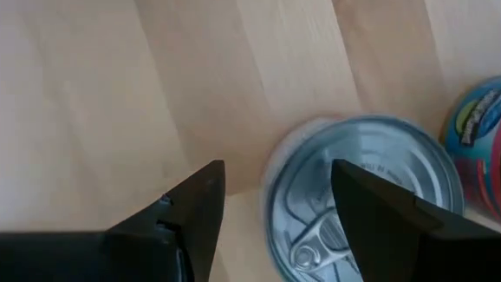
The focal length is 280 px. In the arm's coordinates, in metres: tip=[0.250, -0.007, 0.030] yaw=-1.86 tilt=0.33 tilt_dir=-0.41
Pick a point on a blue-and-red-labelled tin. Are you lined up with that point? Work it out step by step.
Blue-and-red-labelled tin: pixel (484, 140)
Where the gripper would land: (275, 169)
Error right in the image ≈ 0.095 m
Error up in the image ≈ 0.011 m
Image right, in the arm's axes = (cos(yaw), sin(yaw)) = (cos(-1.86), sin(-1.86)) = (-0.285, -0.958)
Image up, in the arm's axes = (-sin(yaw), cos(yaw)) = (0.958, -0.285)
Move = error right · image right + error up · image up = 0.095 · (-0.285, -0.958) + 0.011 · (0.958, -0.285) = (-0.017, -0.094) m
Goal = tip + move = (0.250, -0.007) + (-0.017, -0.094) = (0.233, -0.101) m
Length of the move = √((-0.017)² + (-0.094)²) = 0.096 m
Lined up (within 0.02 m)? 0.096 ≥ 0.02, so no
